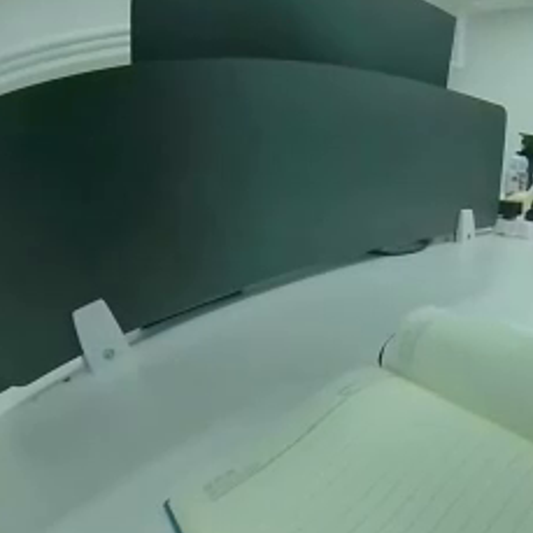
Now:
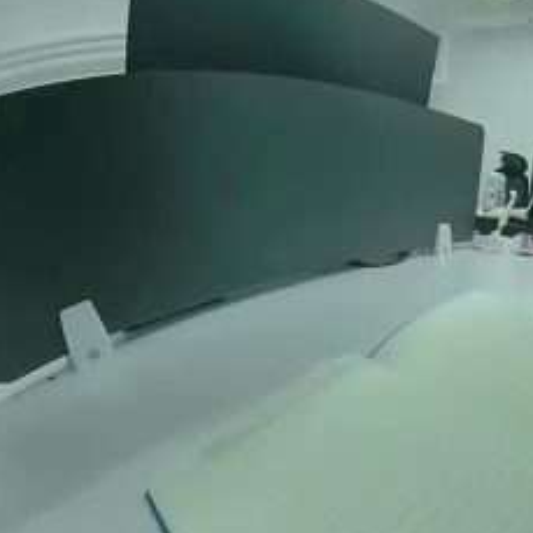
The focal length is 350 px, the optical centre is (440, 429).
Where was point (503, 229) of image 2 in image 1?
[527, 213]
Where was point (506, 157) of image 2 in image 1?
[526, 139]
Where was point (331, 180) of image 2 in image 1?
[349, 167]
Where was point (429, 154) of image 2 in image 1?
[450, 139]
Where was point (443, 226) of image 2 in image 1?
[465, 212]
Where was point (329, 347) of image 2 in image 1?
[350, 343]
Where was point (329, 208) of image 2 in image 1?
[347, 196]
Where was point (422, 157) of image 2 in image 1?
[442, 140]
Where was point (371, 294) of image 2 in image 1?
[392, 284]
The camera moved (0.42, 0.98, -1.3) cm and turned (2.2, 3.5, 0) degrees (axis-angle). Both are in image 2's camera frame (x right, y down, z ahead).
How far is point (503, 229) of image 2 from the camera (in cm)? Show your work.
Same point in image 1: (527, 213)
Lens distortion: too large to triangulate
Estimated depth ≈ 72.9 cm
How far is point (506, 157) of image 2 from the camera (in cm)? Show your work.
Same point in image 1: (526, 139)
Lens distortion: too large to triangulate
Estimated depth ≈ 227.9 cm
